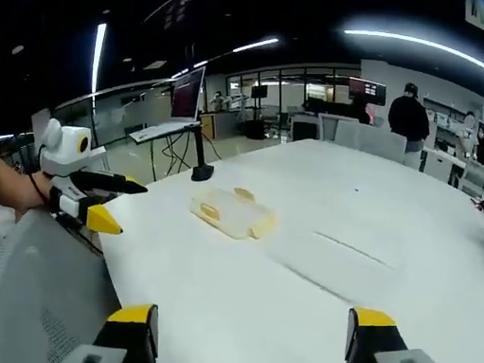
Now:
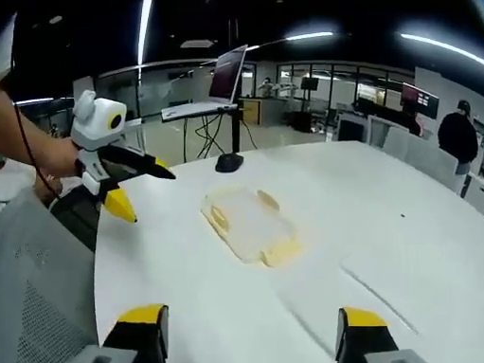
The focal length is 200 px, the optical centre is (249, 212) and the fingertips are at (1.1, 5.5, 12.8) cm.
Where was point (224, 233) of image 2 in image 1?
[216, 222]
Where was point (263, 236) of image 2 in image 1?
[247, 219]
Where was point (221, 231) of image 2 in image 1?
[212, 221]
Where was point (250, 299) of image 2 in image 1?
[249, 262]
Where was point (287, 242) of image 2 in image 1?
[267, 221]
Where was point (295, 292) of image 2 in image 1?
[281, 251]
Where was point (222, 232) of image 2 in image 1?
[213, 222]
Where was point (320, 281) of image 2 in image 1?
[299, 241]
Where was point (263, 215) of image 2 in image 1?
[243, 205]
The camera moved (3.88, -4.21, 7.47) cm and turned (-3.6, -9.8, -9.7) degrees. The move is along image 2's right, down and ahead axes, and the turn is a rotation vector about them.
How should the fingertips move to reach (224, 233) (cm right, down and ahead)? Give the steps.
Same point in image 1: (216, 222)
Lens distortion: small
With the camera's turn undone = (216, 222) rotated by (3.6, 9.8, 9.7) degrees = (250, 207)
Shift in x = 250 − 224 = 26 px
Pixels from centre = 250 − 249 = 1 px
Depth = (focal length × move right − pixels from centre × move ahead) ÷ shift = (200 × 3.88 − 1 × 7.47) ÷ 26 = (776 − 7.47) ÷ 26 = 768.53 ÷ 26 = 29.6 cm
Right of the camera = (x − centre x) × depth ÷ focal length = (224 − 249) × 29.6 ÷ 200 = -3.7 cm
Down from the camera = (y − centre y) × depth ÷ focal length = (233 − 212) × 29.6 ÷ 200 = 3.1 cm
From the fingertips = (right, down, depth) − fingertips = (-3.7, 3.1, 29.6) − (1.1, 5.5, 12.8) = (-4.8, -2.4, 16.8) cm
Would the fingertips close on that exact spot? no
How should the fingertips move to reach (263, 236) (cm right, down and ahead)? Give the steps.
Same point in image 1: (247, 219)
Lens distortion: small
With the camera's turn undone = (247, 219) rotated by (3.6, 9.8, 9.7) degrees = (281, 209)
Shift in y = 209 − 236 = -27 px
Pixels from centre = 209 − 212 = -3 px
Depth = (focal length × move down − pixels from centre × move ahead) ÷ shift = (200 × (-4.21) − (-3) × 7.47) ÷ (-27) = (-842 − (-22.41)) ÷ (-27) = -819.59 ÷ (-27) = 30.4 cm
Right of the camera = (x − centre x) × depth ÷ focal length = (263 − 249) × 30.4 ÷ 200 = 2.1 cm
Down from the camera = (y − centre y) × depth ÷ focal length = (236 − 212) × 30.4 ÷ 200 = 3.6 cm
From the fingertips = (right, down, depth) − fingertips = (2.1, 3.6, 30.4) − (1.1, 5.5, 12.8) = (1.0, -1.9, 17.6) cm
Would the fingertips close on that exact spot? no
